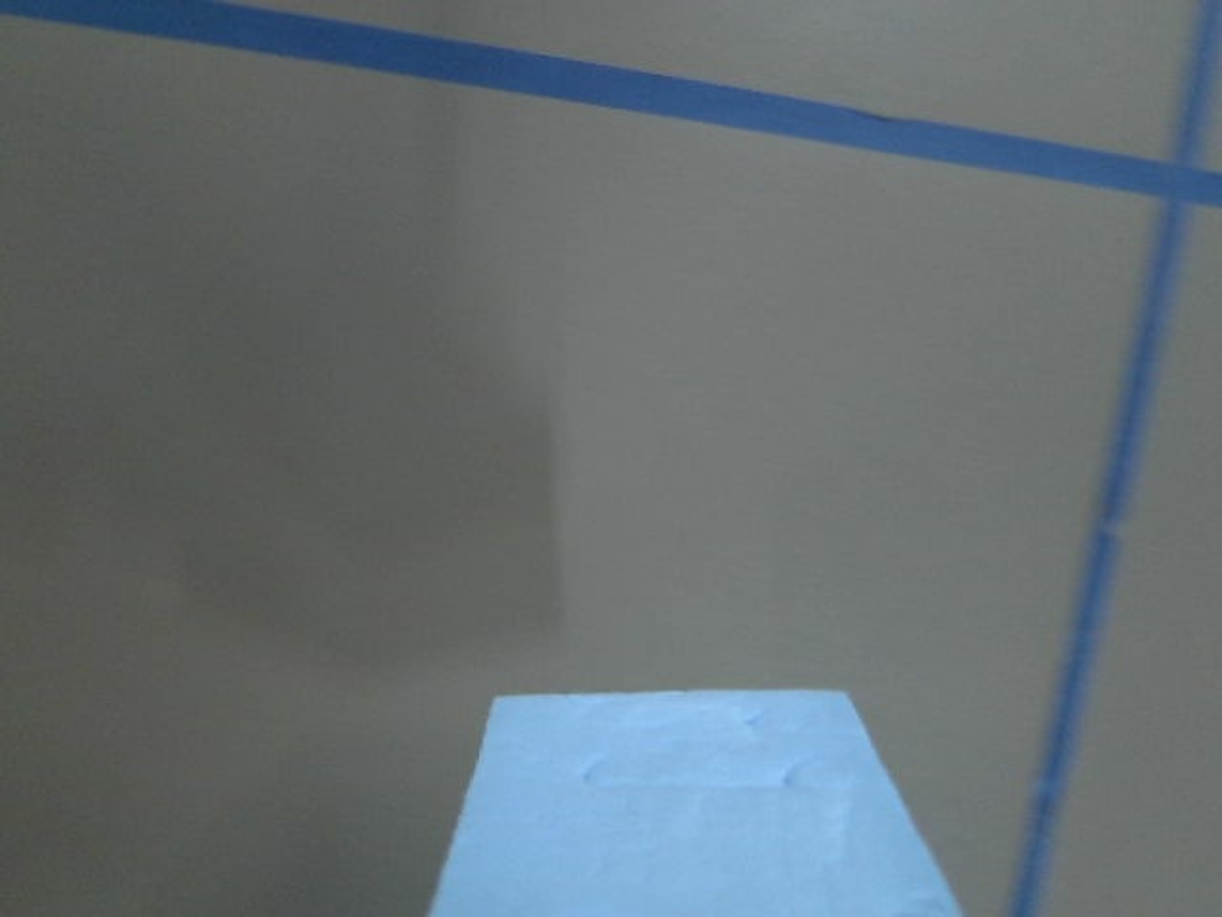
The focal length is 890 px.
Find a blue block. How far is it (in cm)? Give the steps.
Pixel: (676, 803)
Endpoints: (466, 804), (902, 804)
Size in the image = 902 - 466 = 436 px
Actual size ~ 6.7 cm
Distance = focal length * actual size / size in the image = 890 * 6.7 / 436 = 13.7 cm
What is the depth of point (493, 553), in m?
0.23
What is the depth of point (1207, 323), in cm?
26.3
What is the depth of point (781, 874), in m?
0.12
